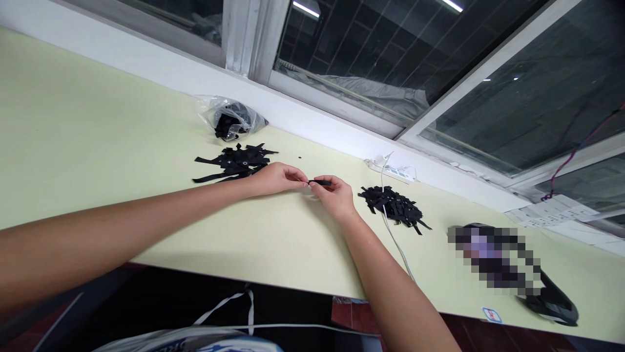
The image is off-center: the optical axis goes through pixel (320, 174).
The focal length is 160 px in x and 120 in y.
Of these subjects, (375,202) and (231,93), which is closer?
(375,202)

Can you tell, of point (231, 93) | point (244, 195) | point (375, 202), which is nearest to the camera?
point (244, 195)

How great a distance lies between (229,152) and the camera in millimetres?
382

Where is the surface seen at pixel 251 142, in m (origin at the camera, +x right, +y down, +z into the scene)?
(-0.213, -0.131, 0.480)

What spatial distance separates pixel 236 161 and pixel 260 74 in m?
0.527

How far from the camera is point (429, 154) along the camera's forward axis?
75.3cm

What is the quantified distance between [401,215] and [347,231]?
0.256 m

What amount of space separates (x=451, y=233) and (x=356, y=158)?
1.556ft

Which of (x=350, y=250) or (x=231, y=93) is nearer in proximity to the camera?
(x=350, y=250)

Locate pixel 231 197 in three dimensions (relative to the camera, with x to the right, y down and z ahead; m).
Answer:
(-0.140, 0.047, 0.243)

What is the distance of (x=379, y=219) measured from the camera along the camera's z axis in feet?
1.395

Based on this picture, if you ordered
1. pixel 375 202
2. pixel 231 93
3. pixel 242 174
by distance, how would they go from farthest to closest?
pixel 231 93 → pixel 375 202 → pixel 242 174

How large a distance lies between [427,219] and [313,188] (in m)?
0.435

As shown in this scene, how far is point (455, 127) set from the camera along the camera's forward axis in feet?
4.282

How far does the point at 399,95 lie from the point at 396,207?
0.709 metres

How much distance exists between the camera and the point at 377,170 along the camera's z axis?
26.43 inches

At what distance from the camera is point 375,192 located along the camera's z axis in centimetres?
49.0

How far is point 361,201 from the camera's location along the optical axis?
462 millimetres

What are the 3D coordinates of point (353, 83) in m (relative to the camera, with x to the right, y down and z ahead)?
(0.158, -0.587, 0.760)

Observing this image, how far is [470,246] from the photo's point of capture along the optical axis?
43.8cm

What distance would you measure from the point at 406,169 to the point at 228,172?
70.4cm

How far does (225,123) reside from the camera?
47.0cm
